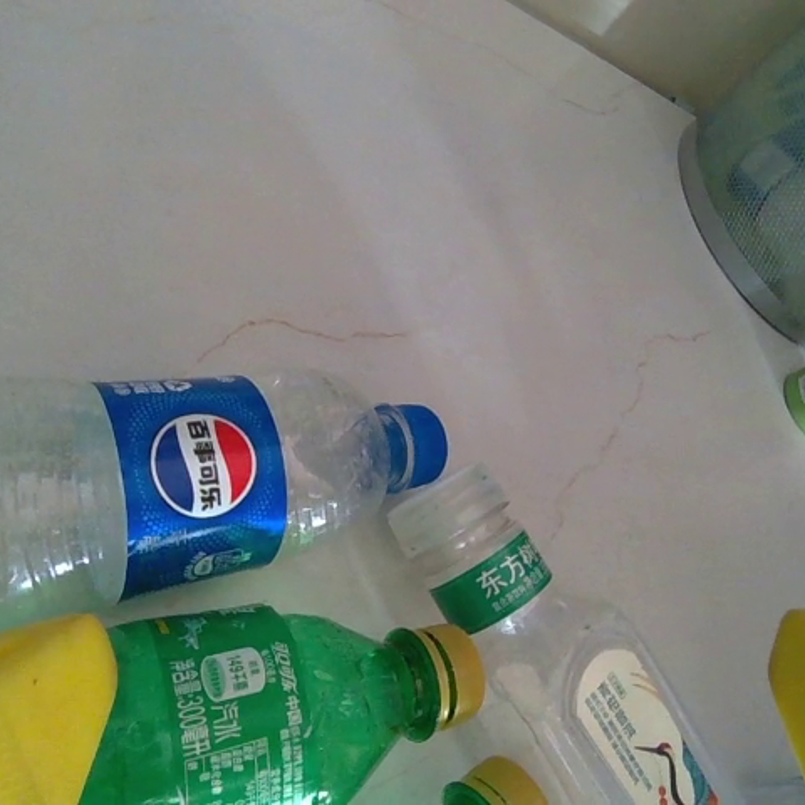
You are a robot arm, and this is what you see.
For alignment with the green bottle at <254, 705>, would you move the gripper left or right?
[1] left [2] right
1
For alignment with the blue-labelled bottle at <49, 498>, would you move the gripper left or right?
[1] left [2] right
1
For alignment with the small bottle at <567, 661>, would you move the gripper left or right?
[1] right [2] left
1
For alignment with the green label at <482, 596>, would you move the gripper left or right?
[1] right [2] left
1
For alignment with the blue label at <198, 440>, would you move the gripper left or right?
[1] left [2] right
1
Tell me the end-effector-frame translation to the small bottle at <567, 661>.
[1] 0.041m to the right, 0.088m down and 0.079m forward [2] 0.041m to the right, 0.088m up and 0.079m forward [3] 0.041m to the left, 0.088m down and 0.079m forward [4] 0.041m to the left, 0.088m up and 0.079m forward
1
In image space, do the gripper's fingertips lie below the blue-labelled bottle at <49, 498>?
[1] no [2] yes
2
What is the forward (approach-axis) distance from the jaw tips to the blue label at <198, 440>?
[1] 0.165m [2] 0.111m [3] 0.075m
3
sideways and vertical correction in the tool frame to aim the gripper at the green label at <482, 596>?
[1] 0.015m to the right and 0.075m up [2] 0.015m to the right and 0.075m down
2
